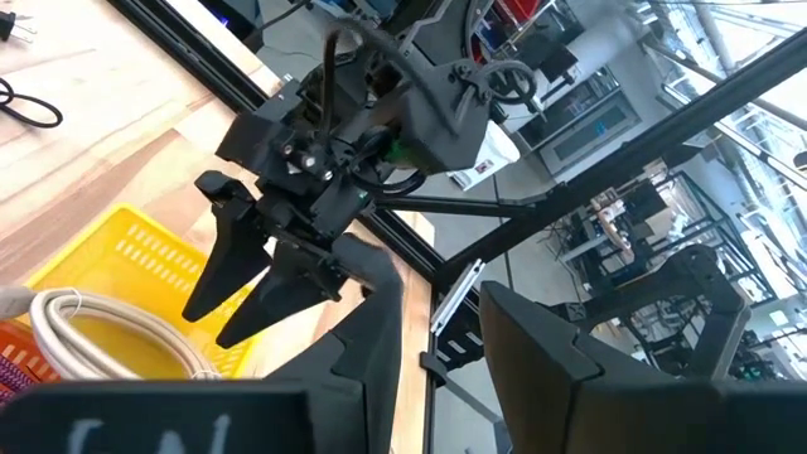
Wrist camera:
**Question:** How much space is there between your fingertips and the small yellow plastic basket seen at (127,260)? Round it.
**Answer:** Looks like 35 centimeters.

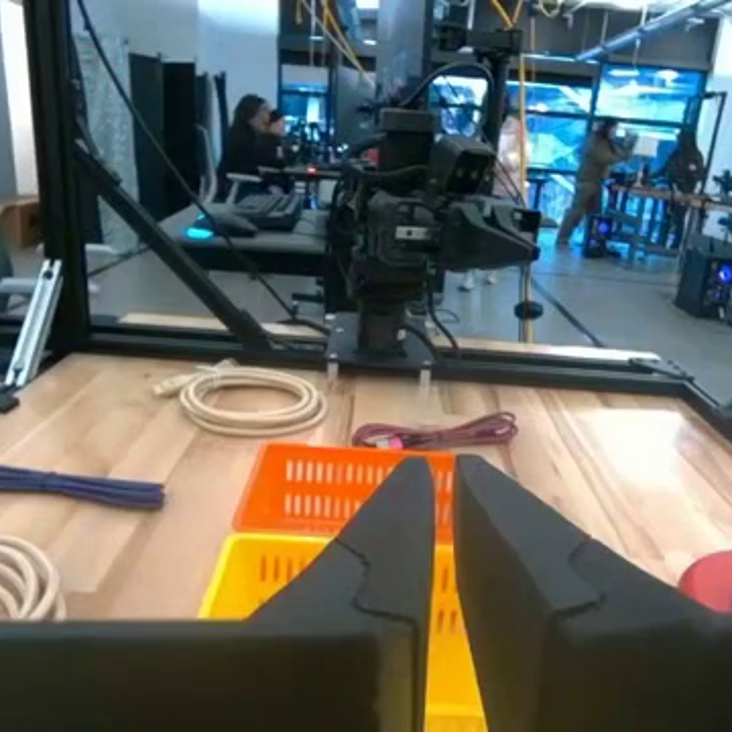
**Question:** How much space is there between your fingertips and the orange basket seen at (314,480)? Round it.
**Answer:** Looks like 37 centimeters.

